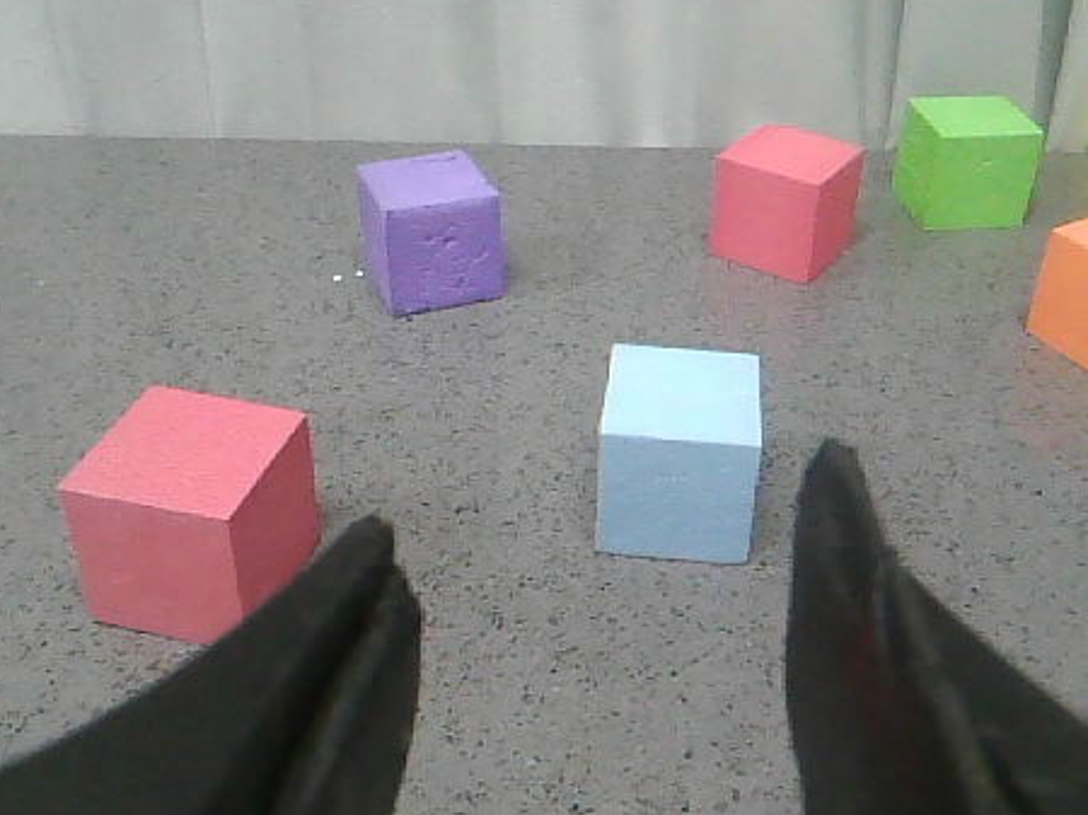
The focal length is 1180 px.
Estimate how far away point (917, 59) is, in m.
0.76
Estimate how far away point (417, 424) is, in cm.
52.3
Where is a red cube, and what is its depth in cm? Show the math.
Pixel: (192, 506)
Edge pixels: (167, 633), (210, 398)
Apparent size = √((210 − 167)² + (633 − 398)²) = 239 px
Real size ≈ 8.2 cm
Distance = focal length × real size / apparent size = 1180 × 8.2 / 239 = 40.5 cm
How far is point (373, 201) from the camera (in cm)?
57.9
